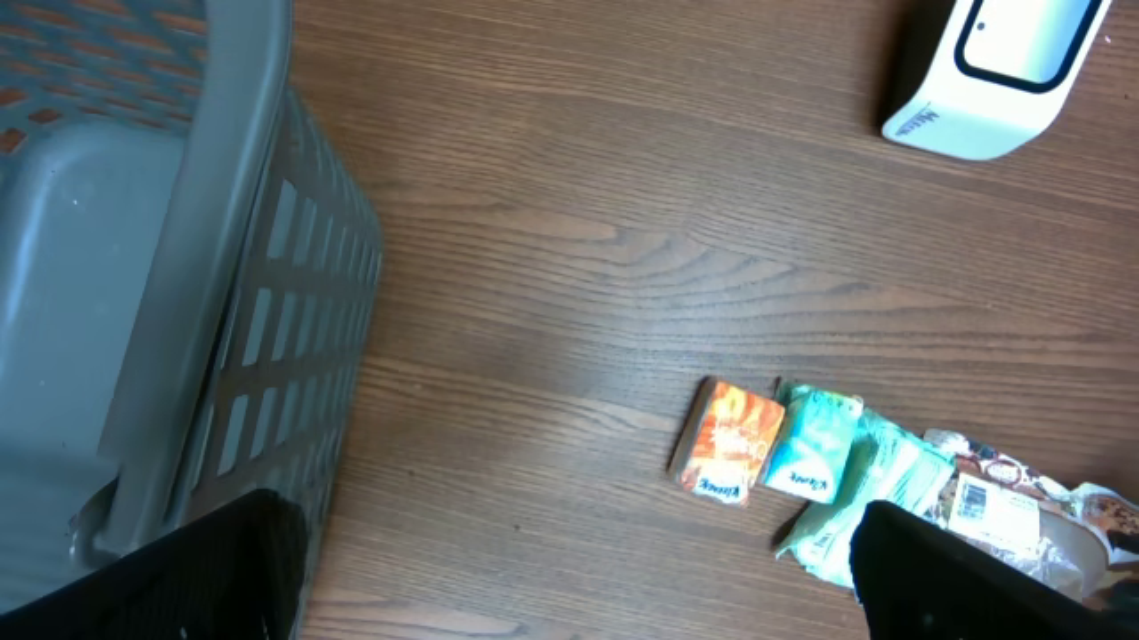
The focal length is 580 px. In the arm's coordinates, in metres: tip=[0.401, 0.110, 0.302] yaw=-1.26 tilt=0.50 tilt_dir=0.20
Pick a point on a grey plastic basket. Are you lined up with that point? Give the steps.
Grey plastic basket: pixel (191, 228)
Where the gripper would land: (543, 388)
Offset right in the image ≈ -0.076 m
Offset up in the image ≈ 0.053 m
Image right, in the arm's axes = (cos(yaw), sin(yaw)) = (cos(-1.26), sin(-1.26)) = (0.306, -0.952)
Image up, in the arm's axes = (-sin(yaw), cos(yaw)) = (0.952, 0.306)
Move = offset right × image right + offset up × image up = -0.076 × (0.306, -0.952) + 0.053 × (0.952, 0.306) = (0.027, 0.089) m
New position = tip + move = (0.401, 0.110) + (0.027, 0.089) = (0.428, 0.199) m
Distance to move = √(0.027² + 0.089²) = 0.093 m
Lined up (within 0.02 m)? 0.093 ≥ 0.02, so no
